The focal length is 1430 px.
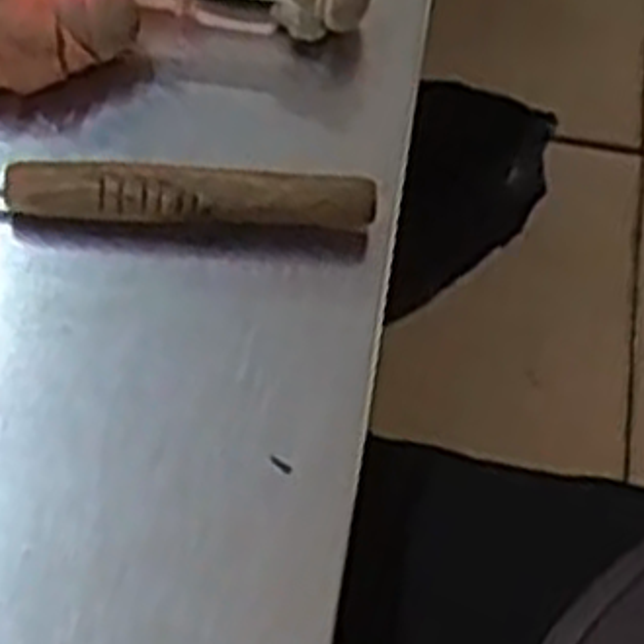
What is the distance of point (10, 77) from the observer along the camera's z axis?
41.1cm

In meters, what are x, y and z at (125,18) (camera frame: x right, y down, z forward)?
(-0.057, -0.089, 0.419)

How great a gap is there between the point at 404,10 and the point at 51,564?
0.216m

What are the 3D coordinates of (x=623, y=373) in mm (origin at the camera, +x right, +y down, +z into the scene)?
(288, 49, 1360)

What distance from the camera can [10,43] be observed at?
407 millimetres

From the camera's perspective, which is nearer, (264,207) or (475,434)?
(264,207)

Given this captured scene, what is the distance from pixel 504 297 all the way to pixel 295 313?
1.004 metres

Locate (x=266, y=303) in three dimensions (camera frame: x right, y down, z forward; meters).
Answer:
(-0.015, -0.005, 0.396)

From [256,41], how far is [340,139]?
0.140ft

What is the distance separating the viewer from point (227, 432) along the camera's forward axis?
14.76 inches

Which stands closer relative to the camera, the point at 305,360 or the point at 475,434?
the point at 305,360

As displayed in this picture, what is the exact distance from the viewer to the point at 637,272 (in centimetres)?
143.5

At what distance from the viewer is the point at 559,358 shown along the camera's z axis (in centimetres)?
135.6

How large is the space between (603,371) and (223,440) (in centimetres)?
103.0

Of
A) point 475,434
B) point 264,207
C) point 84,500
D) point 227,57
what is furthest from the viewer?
point 475,434

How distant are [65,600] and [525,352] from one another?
104.2cm

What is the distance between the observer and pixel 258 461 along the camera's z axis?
14.60 inches

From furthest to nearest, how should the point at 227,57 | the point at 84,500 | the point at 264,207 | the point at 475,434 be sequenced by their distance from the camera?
the point at 475,434
the point at 227,57
the point at 264,207
the point at 84,500

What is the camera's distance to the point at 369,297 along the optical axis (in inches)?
15.93

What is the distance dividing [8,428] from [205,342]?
5.7 cm

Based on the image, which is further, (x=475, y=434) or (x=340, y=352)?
(x=475, y=434)

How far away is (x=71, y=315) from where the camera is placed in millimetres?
387

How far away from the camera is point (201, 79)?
43.6 cm
